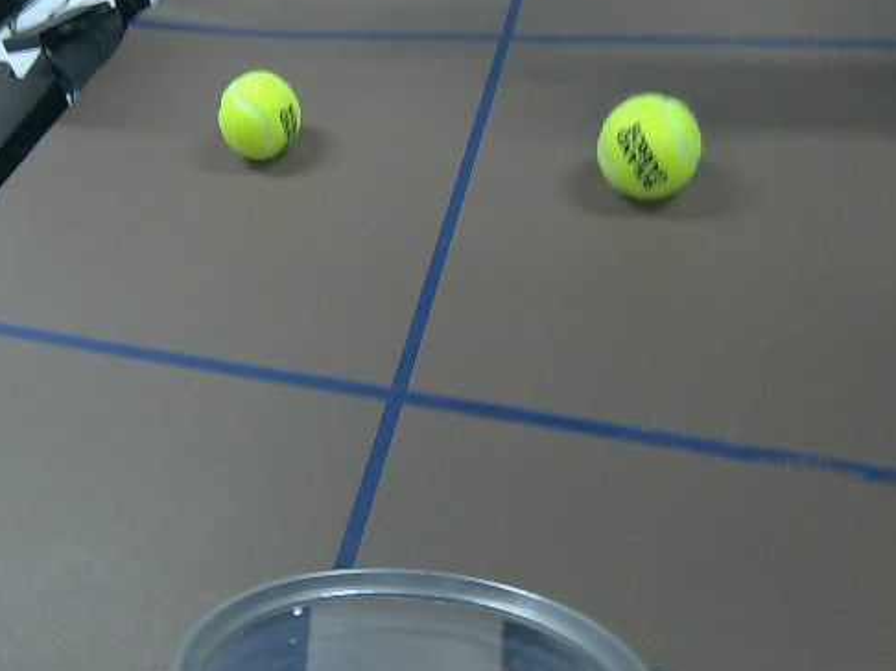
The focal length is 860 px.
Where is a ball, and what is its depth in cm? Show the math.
Location: (651, 142)
Edge pixels: (649, 94), (649, 200)
Size in the image = 200 − 94 = 106 px
Physical size ≈ 7.3 cm
Depth = focal length × physical size ÷ size in the image = 860 × 7.3 ÷ 106 = 59.2 cm
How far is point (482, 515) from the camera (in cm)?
46.2
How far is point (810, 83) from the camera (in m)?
0.685
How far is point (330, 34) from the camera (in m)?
0.857
